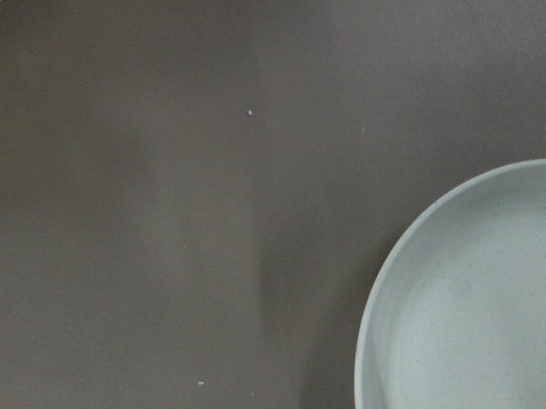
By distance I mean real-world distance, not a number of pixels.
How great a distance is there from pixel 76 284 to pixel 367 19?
203mm

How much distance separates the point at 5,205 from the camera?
0.20 metres

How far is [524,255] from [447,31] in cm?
12.8

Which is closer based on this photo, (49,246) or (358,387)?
(358,387)

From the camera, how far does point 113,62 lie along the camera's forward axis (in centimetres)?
22.0

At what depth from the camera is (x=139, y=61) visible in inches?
8.72

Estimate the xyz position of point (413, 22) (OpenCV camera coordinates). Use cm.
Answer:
(7.8, -10.1, 23.5)

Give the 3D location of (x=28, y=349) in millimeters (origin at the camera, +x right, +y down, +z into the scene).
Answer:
(-111, 66, 195)

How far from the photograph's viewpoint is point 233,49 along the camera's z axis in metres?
0.23

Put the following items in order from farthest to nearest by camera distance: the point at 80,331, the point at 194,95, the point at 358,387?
1. the point at 194,95
2. the point at 80,331
3. the point at 358,387

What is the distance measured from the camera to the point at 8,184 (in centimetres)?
20.7

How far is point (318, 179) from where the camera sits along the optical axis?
0.22 m

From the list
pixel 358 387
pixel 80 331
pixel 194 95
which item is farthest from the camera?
pixel 194 95

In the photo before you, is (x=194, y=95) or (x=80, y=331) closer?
(x=80, y=331)

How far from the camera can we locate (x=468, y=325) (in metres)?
0.21

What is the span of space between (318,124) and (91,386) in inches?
6.53

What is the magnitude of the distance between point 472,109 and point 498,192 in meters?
0.05

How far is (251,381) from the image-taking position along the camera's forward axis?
0.20 m

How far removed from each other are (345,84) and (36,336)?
7.67 inches

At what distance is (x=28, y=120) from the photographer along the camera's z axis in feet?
0.70

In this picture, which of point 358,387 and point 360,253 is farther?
point 360,253

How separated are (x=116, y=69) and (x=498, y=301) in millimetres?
226

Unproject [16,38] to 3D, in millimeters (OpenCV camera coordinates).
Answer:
(-132, -85, 220)
